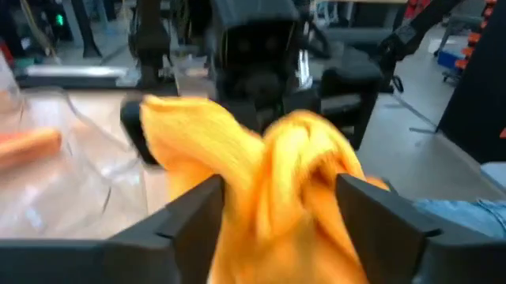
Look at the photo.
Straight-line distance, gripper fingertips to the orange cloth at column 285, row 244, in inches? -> Approx. 0.9 inches.
